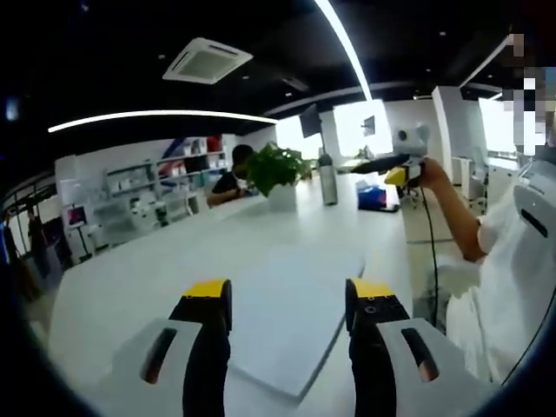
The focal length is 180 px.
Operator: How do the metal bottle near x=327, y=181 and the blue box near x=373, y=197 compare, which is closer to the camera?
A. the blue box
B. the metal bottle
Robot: A
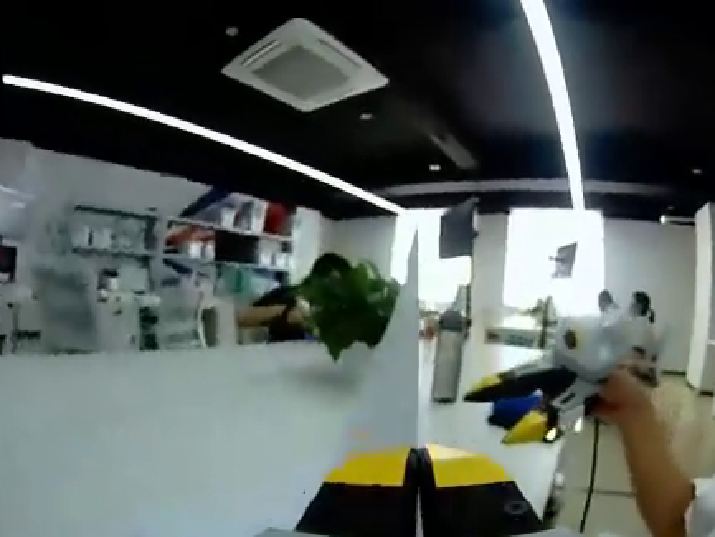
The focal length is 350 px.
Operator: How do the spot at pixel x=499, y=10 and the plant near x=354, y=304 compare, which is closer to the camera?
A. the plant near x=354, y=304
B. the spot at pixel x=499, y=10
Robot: A
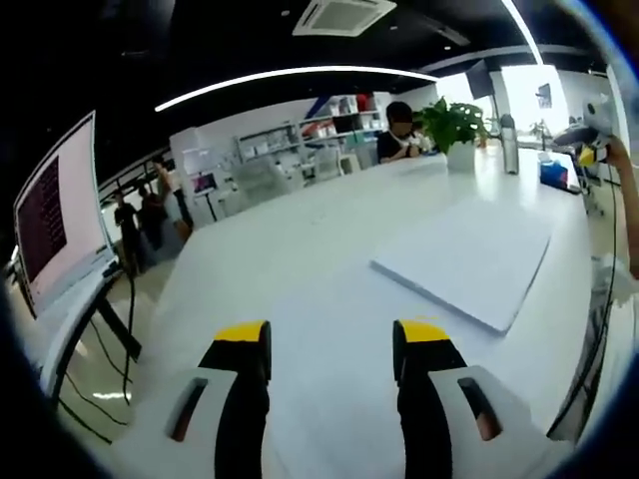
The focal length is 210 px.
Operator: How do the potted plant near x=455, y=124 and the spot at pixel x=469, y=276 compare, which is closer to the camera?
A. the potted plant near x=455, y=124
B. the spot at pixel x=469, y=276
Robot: B
